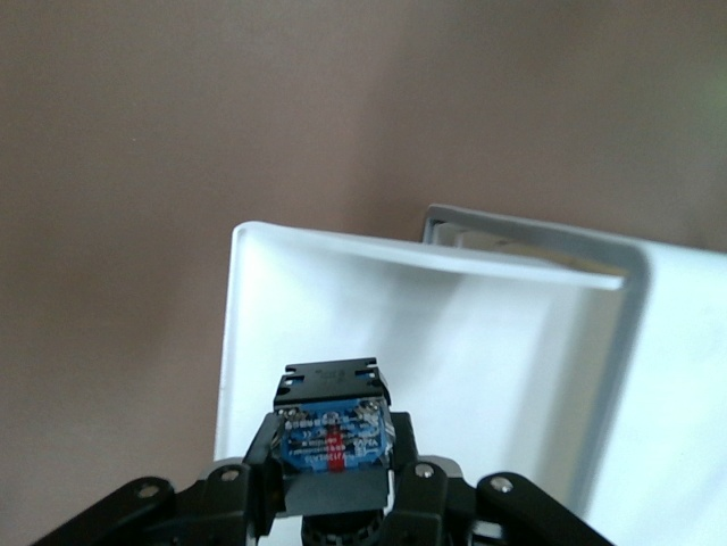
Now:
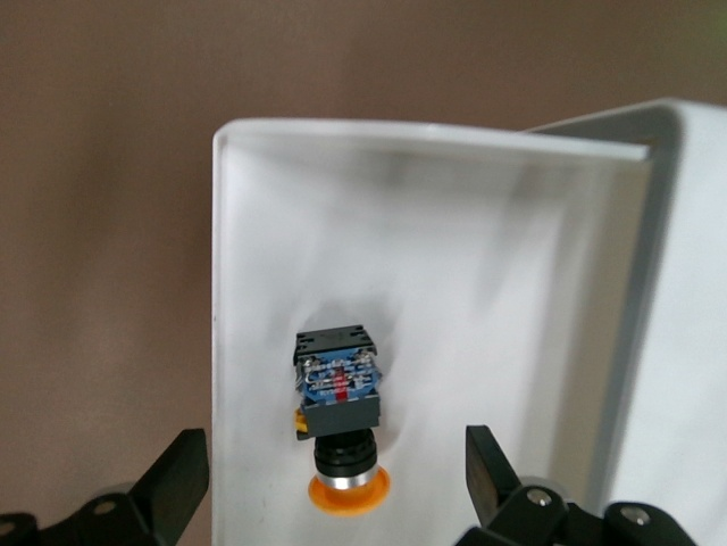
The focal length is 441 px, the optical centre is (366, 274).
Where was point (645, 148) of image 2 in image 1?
[620, 279]
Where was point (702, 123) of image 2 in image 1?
[667, 266]
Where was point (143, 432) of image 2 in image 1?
[141, 449]
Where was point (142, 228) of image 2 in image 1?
[155, 258]
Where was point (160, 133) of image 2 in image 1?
[179, 171]
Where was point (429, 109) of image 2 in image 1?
[436, 162]
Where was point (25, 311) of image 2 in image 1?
[38, 329]
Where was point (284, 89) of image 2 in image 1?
[299, 136]
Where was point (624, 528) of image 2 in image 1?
on the gripper
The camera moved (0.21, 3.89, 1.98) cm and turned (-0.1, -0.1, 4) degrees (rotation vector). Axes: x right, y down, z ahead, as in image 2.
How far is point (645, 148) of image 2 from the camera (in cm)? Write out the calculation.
In image 1: (620, 279)
Lens distortion: small
Corrected for the turn = (620, 279) rotated by (0.1, 0.1, -4) degrees = (621, 260)
Parallax in y = 260 − 148 = 112 px
Pixels from centre = 260 − 274 = -14 px
Depth = (focal length × move down − pixels from centre × move ahead) / parallax = (441 × 3.89 − (-14) × 1.98) / 112 = (1715.49 − (-27.72)) / 112 = 1743.21 / 112 = 15.6 cm
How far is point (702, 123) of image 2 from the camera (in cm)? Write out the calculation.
In image 1: (667, 266)
Lens distortion: small
Corrected for the turn = (667, 266) rotated by (0.1, 0.1, -4) degrees = (667, 244)
Parallax in y = 244 − 123 = 121 px
Pixels from centre = 244 − 274 = -30 px
Depth = (focal length × move down − pixels from centre × move ahead) / parallax = (441 × 3.89 − (-30) × 1.98) / 121 = (1715.49 − (-59.4)) / 121 = 1774.89 / 121 = 14.7 cm
